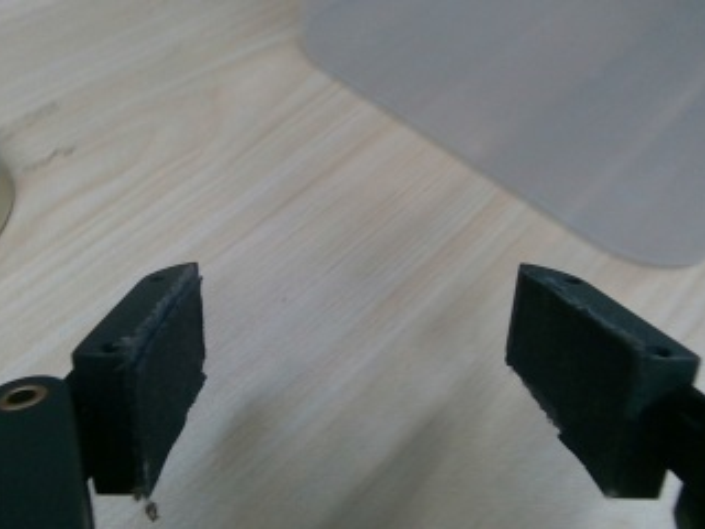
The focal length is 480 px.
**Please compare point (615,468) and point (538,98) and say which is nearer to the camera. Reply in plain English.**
Of point (615,468) and point (538,98), nearest the camera position is point (615,468).

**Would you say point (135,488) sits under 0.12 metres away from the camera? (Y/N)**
Y.

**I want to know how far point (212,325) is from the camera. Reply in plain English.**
From the look of it, point (212,325) is 0.134 metres from the camera.

